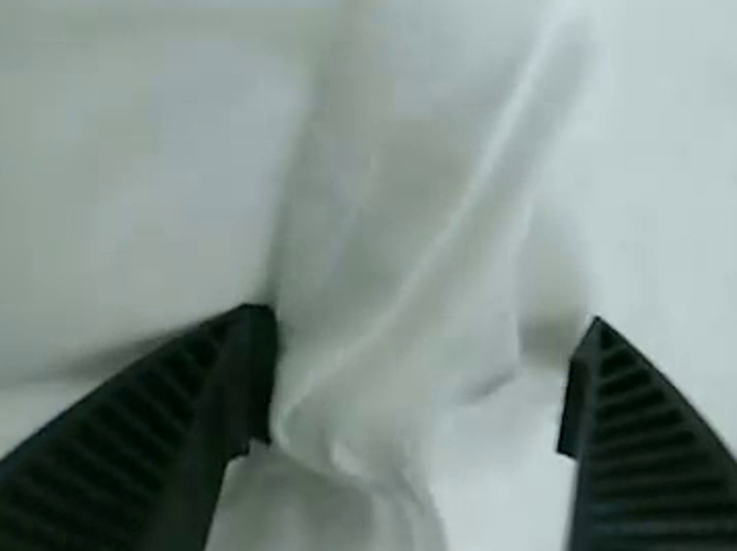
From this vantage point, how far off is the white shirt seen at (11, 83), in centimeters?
~10.3 cm

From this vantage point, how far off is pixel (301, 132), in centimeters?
~10.7 cm

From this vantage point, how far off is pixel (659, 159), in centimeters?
~10.8 cm

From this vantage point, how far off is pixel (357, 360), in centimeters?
~11.8 cm

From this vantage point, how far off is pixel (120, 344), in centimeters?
~12.0 cm

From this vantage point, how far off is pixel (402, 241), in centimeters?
~11.2 cm

